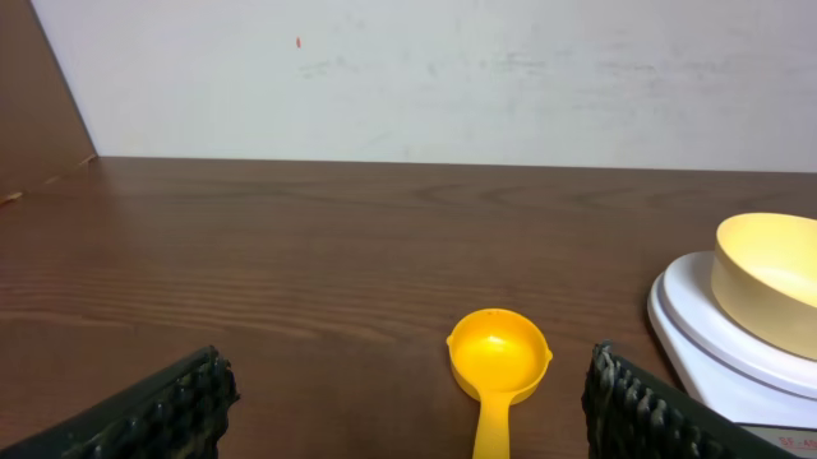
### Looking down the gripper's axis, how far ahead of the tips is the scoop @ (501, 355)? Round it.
Roughly 0.15 m.

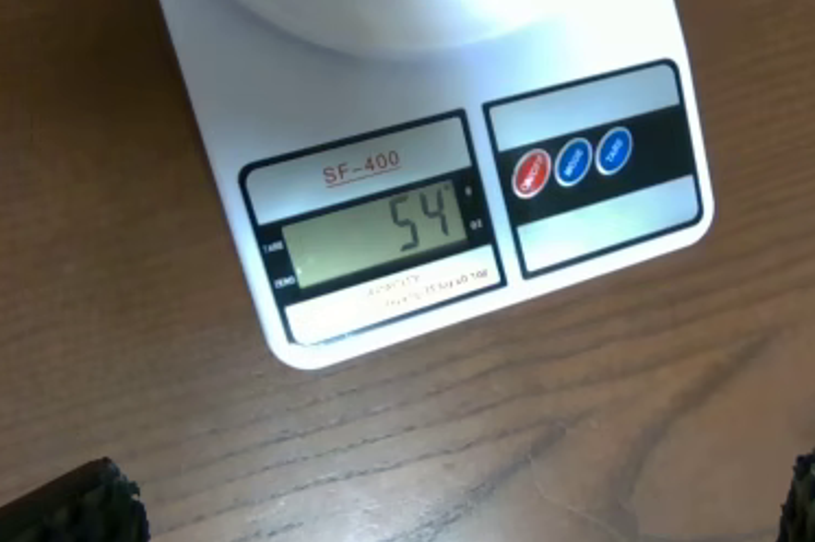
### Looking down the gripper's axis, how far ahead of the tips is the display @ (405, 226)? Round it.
Roughly 0.12 m.

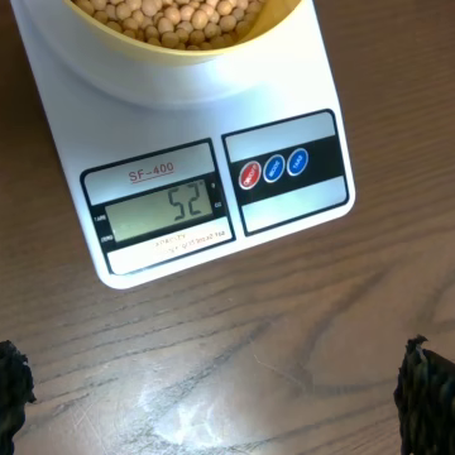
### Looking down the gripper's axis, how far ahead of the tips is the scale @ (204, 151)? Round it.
Roughly 0.13 m.

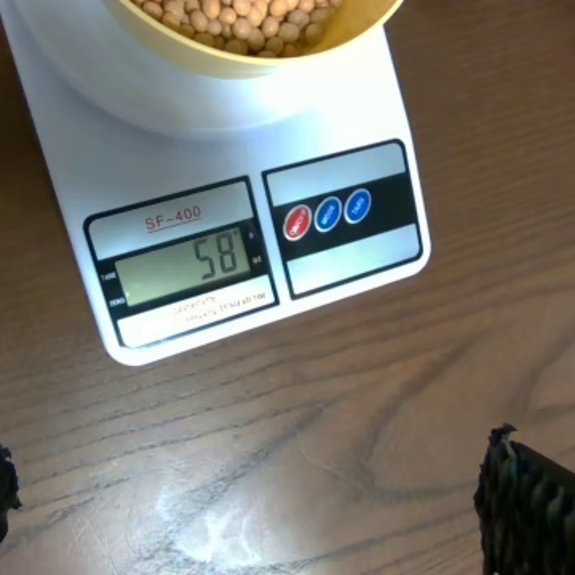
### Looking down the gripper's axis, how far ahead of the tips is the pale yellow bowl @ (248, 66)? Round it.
Roughly 0.09 m.

